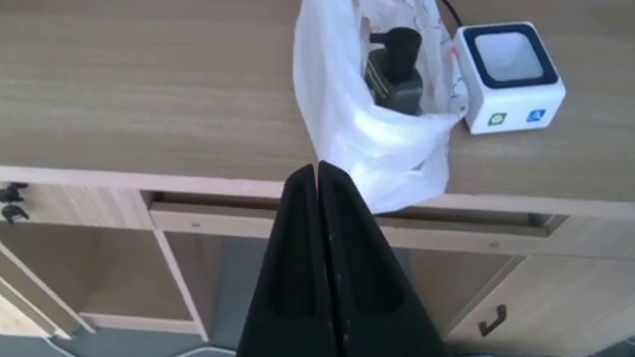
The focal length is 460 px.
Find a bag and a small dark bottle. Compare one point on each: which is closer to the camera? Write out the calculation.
Bag: at (384, 144), depth ≈ 37.0 cm
Small dark bottle: at (399, 50), depth ≈ 41.7 cm
Compare the depths: 37.0 < 41.7
Closer to the camera: bag
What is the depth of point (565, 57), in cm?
58.4
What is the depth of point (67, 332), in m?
1.03
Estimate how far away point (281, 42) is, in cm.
59.6
